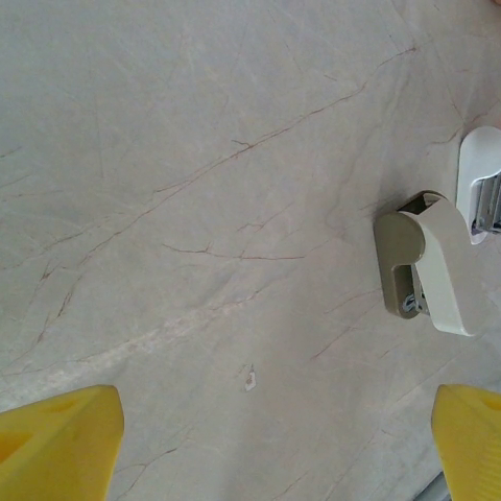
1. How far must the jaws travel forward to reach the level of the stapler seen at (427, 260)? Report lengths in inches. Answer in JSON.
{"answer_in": 4}
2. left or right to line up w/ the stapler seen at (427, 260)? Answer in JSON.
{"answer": "right"}
